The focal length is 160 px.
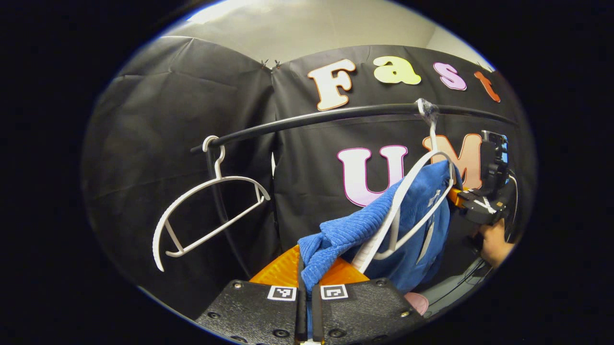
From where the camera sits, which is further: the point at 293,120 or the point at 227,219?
the point at 227,219

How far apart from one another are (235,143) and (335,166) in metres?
0.444

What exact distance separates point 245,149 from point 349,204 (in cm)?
53.5

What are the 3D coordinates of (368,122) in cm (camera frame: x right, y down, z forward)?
(27.0, -26.8, 60.7)

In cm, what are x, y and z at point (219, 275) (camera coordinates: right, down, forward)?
(-33.7, 43.2, 39.4)

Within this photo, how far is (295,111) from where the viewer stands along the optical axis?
759 mm

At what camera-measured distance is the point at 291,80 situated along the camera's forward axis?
746 millimetres

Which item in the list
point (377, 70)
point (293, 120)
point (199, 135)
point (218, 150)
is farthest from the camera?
point (377, 70)

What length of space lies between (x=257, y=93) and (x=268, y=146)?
0.334m

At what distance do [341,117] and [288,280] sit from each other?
0.205m

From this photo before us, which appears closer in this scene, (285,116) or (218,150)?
(218,150)

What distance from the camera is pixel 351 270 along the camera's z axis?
86 mm

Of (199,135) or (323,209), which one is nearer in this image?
(199,135)

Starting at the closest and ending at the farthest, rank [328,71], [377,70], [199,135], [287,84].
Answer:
1. [199,135]
2. [377,70]
3. [328,71]
4. [287,84]

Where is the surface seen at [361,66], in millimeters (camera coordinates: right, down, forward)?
(280, -639, 556)

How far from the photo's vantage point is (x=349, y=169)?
0.669 meters

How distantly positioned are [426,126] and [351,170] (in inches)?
16.59

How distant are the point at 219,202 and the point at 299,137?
587 mm

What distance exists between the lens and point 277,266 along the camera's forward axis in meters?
0.091

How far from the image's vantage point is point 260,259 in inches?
25.85

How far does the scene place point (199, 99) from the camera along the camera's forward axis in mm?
356

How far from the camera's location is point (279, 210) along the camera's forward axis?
2.470 ft

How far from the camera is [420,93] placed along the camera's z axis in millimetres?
459
